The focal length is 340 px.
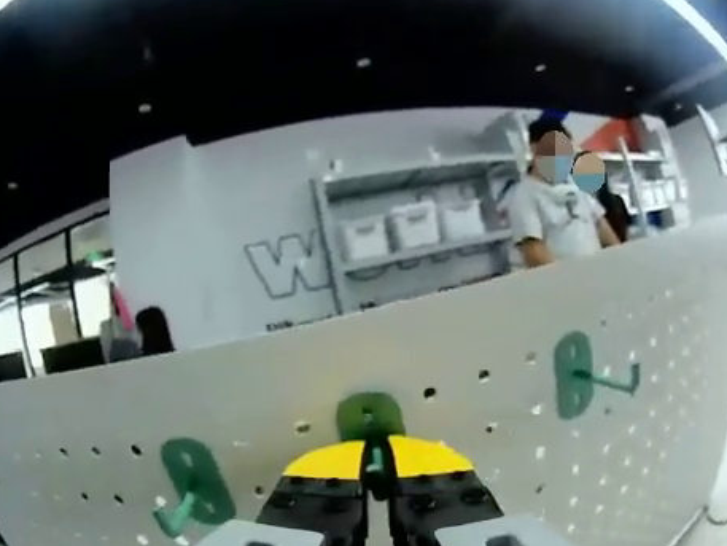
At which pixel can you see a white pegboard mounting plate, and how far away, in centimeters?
[492,354], 13.0 centimeters

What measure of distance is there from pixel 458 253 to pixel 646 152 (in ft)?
9.927

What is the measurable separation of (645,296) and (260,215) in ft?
8.489

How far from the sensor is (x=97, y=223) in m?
2.733

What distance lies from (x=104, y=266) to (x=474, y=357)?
3802 mm

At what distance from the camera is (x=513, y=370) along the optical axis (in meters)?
0.131

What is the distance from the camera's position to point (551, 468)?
133 mm

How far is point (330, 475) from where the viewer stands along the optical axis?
8.0 cm

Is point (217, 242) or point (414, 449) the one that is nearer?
point (414, 449)

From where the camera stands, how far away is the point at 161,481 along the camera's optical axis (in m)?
0.106

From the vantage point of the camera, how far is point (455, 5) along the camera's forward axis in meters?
1.631

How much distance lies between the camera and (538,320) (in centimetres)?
13.5

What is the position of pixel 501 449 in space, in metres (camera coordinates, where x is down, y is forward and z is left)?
(0.080, 0.129, -0.063)

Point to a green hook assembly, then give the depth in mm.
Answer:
[369, 417], 118 mm

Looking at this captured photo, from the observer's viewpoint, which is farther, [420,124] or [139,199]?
[420,124]

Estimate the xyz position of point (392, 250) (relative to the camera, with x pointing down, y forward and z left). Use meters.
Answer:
(-0.140, 2.115, -0.179)

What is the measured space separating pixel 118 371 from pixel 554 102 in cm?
372.6

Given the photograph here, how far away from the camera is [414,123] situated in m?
2.681
